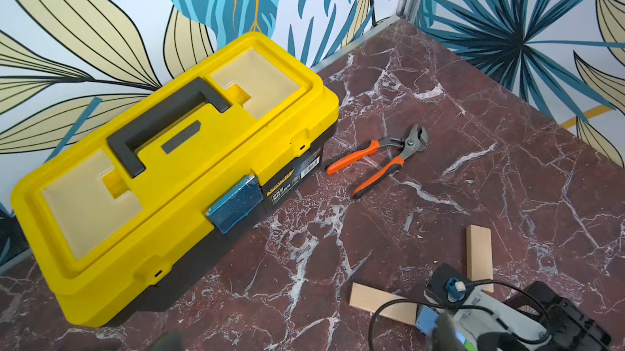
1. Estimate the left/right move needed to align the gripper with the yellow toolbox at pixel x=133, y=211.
left: 0.164 m
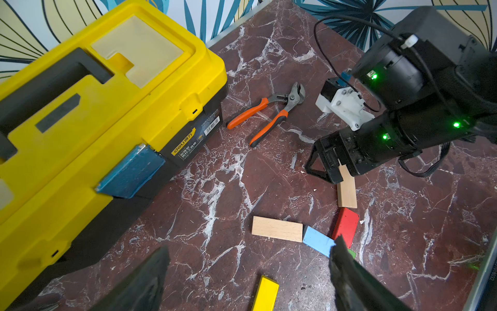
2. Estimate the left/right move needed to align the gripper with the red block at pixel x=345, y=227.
right: 0.177 m
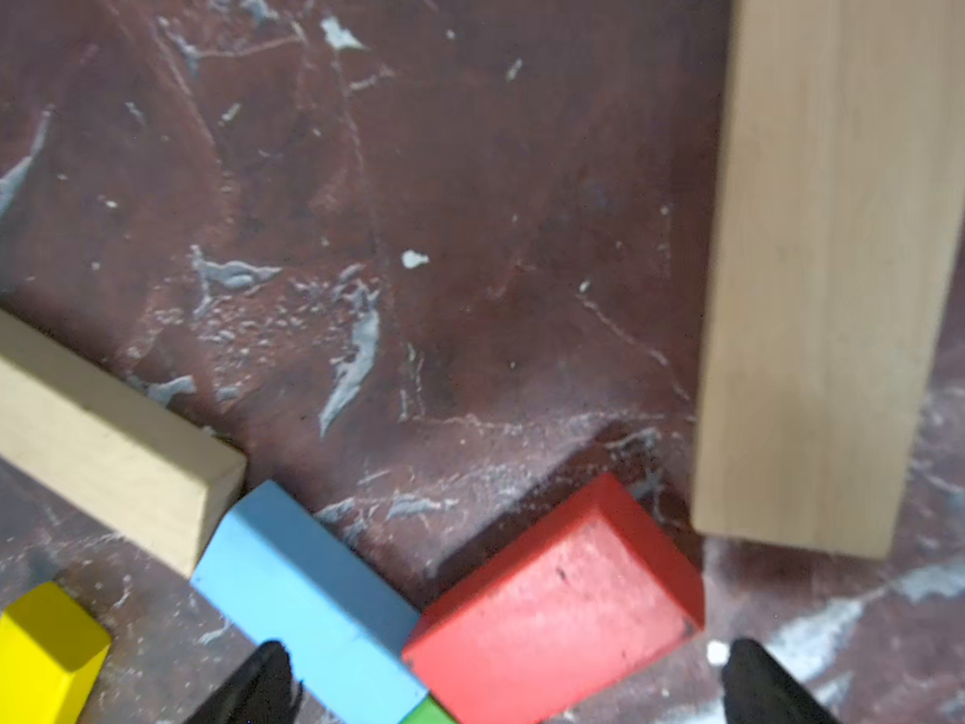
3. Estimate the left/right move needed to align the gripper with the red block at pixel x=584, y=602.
right: 0.014 m
